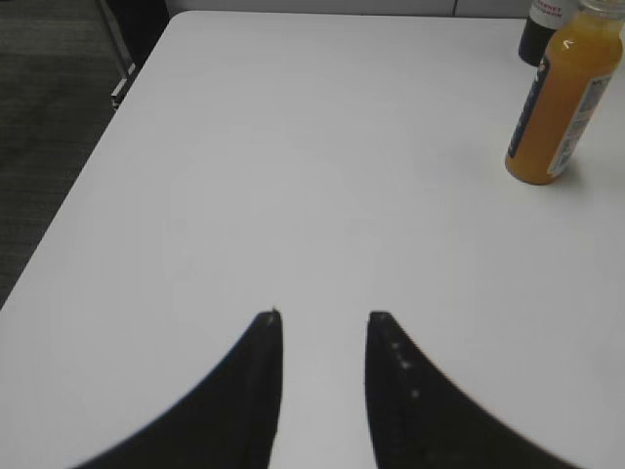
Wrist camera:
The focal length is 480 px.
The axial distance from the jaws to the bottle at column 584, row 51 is 285 millimetres.
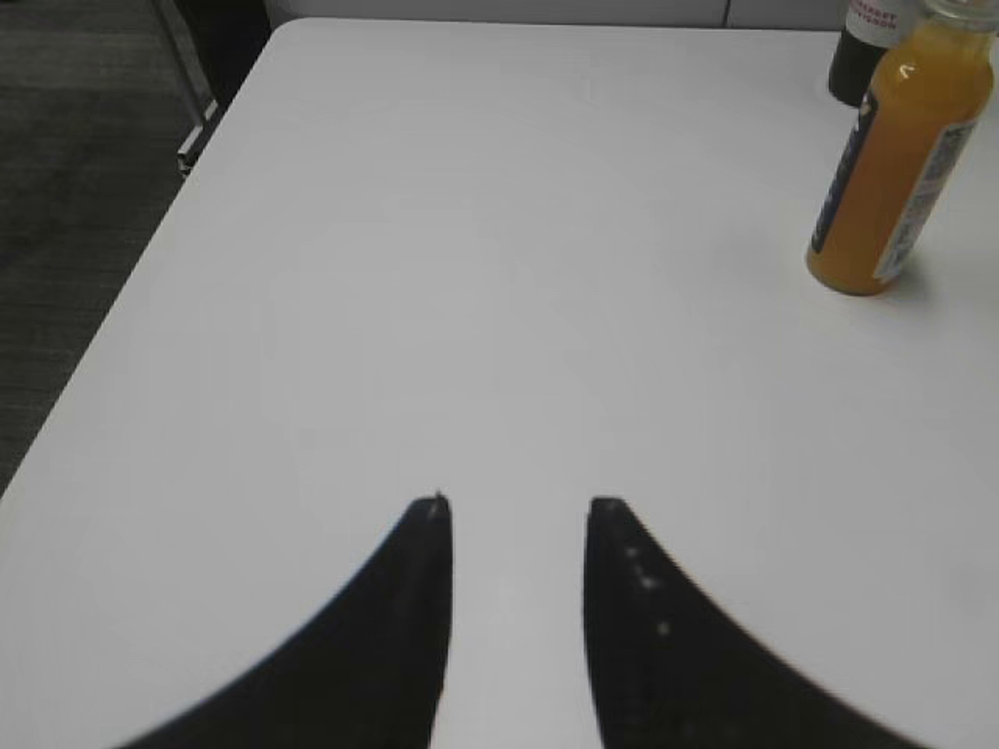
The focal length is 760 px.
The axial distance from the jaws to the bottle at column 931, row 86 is 286 millimetres.
